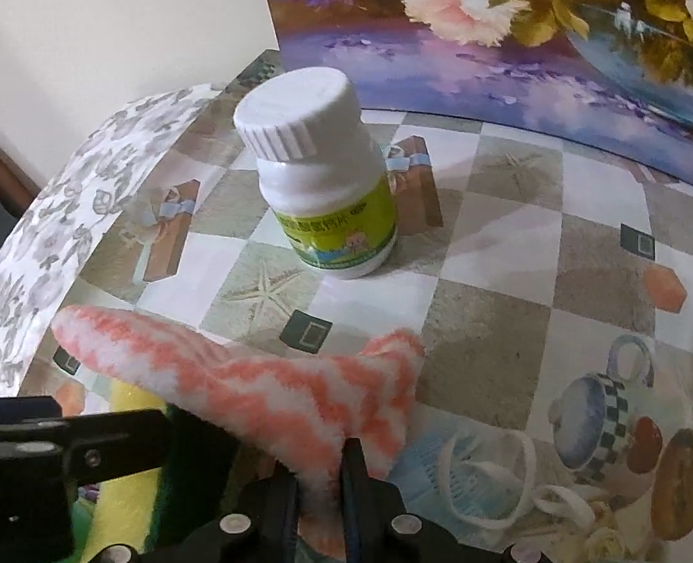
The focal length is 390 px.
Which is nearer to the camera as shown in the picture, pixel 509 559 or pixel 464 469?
pixel 509 559

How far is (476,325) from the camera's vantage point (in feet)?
0.596

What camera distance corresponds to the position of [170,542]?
3.81 inches

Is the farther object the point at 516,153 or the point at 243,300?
the point at 516,153

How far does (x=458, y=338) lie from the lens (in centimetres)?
18.0

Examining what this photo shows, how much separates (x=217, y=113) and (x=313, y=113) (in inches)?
9.43

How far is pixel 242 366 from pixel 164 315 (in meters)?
0.146

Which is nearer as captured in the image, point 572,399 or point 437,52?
point 572,399

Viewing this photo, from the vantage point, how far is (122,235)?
26.3cm

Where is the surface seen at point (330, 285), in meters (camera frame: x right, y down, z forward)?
(-0.009, 0.002, 0.214)

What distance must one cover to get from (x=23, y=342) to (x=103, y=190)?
0.181m

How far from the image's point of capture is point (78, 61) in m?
0.469

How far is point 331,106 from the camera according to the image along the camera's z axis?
13.4cm

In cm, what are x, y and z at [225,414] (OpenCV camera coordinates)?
(-3.3, 3.5, 9.7)

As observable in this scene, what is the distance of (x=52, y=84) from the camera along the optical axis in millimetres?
532

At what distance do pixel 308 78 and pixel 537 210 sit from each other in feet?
0.487

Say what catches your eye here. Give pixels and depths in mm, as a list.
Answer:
- sock (283, 401): 99 mm
- bottle (324, 179): 155 mm

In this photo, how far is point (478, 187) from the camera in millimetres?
231
